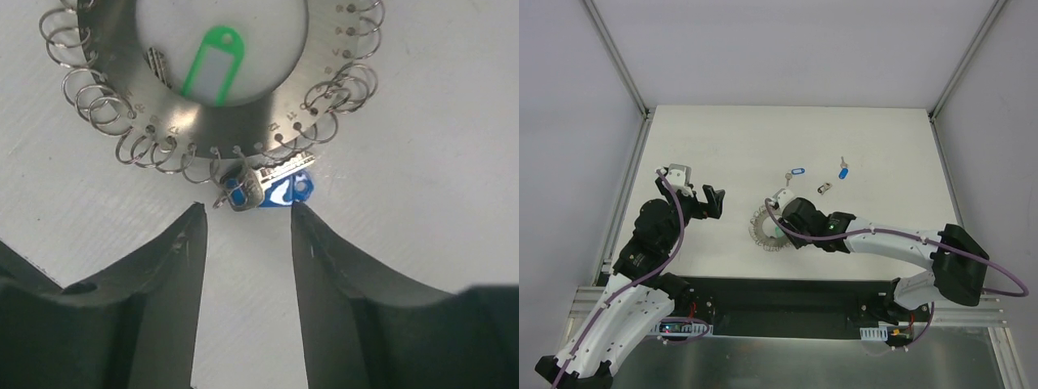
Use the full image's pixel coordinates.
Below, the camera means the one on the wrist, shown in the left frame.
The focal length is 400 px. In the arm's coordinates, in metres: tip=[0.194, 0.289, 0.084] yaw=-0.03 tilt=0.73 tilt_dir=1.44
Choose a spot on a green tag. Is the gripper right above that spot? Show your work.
Green tag: at (212, 63)
Where the gripper would land: (238, 177)
Error right in the picture ≈ -0.013 m
Error up in the picture ≈ 0.060 m
Picture right, in the arm's axes = (cos(yaw), sin(yaw)) = (cos(-0.03), sin(-0.03)) = (1.000, -0.030)
Picture up, in the arm's axes = (-sin(yaw), cos(yaw)) = (0.030, 1.000)
Move = error right · picture right + error up · picture up = -0.013 · (1.000, -0.030) + 0.060 · (0.030, 1.000) = (-0.011, 0.060) m
New position = tip + move = (0.194, 0.289) + (-0.011, 0.060) = (0.183, 0.349) m
Distance to move = √((-0.011)² + 0.060²) = 0.061 m
Lined up (within 0.02 m)? 0.061 ≥ 0.02, so no
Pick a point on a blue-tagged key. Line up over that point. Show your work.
Blue-tagged key: at (271, 183)
Where the gripper would land: (238, 177)
Error right in the picture ≈ 0.018 m
Error up in the picture ≈ -0.003 m
Picture right, in the arm's axes = (cos(yaw), sin(yaw)) = (cos(-0.03), sin(-0.03)) = (1.000, -0.030)
Picture up, in the arm's axes = (-sin(yaw), cos(yaw)) = (0.030, 1.000)
Move = error right · picture right + error up · picture up = 0.018 · (1.000, -0.030) + (-0.003) · (0.030, 1.000) = (0.018, -0.004) m
New position = tip + move = (0.194, 0.289) + (0.018, -0.004) = (0.212, 0.285) m
Distance to move = √(0.018² + (-0.004)²) = 0.018 m
Lined up before moving (within 0.02 m)? 0.018 < 0.02, so yes
